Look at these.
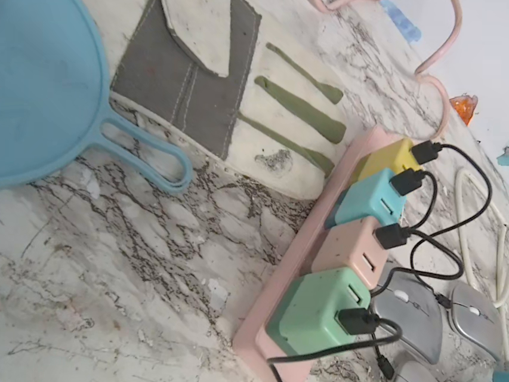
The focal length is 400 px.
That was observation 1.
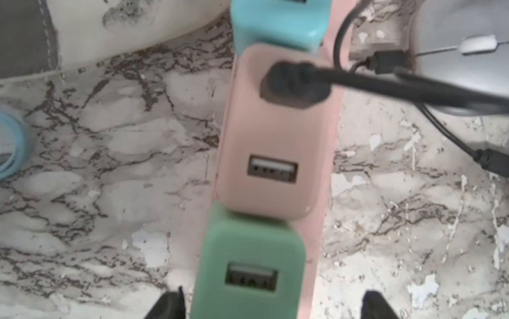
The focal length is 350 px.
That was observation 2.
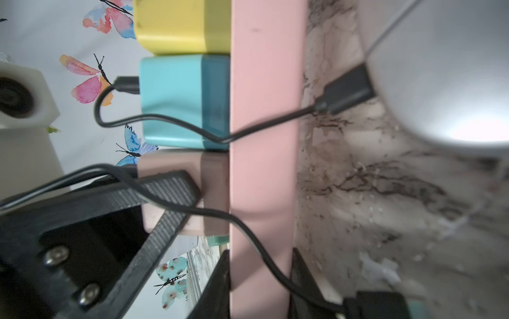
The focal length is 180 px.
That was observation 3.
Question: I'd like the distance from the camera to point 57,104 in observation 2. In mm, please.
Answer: Its depth is about 151mm.

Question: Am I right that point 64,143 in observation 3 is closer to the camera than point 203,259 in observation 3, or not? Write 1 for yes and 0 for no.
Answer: 0

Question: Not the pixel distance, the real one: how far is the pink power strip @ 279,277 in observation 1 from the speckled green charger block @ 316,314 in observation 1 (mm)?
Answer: Best guess: 63mm.

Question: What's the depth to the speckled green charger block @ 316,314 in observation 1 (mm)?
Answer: I'd estimate 191mm.

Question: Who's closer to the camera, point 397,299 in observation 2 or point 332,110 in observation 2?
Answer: The closer one is point 332,110 in observation 2.

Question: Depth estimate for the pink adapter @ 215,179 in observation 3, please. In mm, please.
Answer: Looks like 87mm.

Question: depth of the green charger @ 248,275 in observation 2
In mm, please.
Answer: Roughly 88mm from the viewpoint.

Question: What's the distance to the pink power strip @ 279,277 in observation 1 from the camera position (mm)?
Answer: About 252mm.

